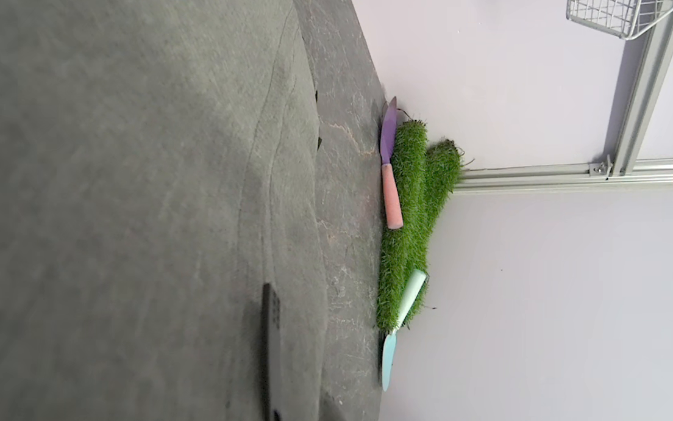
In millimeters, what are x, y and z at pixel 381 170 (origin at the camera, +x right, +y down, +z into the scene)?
(75, -61, 691)

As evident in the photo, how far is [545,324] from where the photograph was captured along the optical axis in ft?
2.382

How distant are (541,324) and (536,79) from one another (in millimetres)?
395

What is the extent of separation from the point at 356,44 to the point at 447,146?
1.049ft

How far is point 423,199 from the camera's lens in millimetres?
801

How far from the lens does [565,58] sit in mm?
622

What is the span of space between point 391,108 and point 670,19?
1.228 feet

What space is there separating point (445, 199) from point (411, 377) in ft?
1.144

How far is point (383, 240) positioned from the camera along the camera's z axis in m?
0.693

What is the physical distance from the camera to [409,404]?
74.3cm

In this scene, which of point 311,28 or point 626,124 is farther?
point 626,124

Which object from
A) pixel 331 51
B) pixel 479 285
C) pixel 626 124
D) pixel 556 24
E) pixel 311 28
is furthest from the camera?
pixel 479 285

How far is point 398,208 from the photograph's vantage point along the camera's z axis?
26.36 inches

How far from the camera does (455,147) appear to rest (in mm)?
830

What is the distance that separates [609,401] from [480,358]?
0.659 ft

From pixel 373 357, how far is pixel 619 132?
559 millimetres

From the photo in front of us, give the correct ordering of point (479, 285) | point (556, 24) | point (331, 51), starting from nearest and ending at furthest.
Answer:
point (331, 51) < point (556, 24) < point (479, 285)

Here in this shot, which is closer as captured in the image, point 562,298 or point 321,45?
point 321,45

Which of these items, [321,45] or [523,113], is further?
[523,113]

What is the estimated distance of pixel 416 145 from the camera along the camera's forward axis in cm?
70.9

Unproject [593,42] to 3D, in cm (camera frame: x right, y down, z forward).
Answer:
(36.4, -22.1, 59.3)

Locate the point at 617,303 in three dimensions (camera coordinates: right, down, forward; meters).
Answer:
(0.484, 0.151, 0.701)

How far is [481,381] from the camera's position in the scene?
0.720 m
